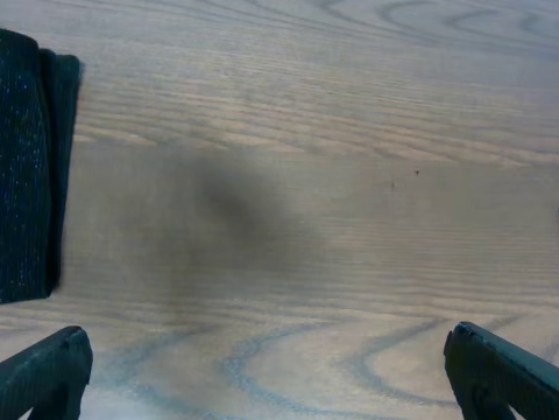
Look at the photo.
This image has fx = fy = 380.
camera range to pixel (287, 298): 34.8 cm
camera range to pixel (36, 106): 31.9 cm
camera range to pixel (500, 250): 41.3 cm
camera range to pixel (495, 233): 42.0 cm
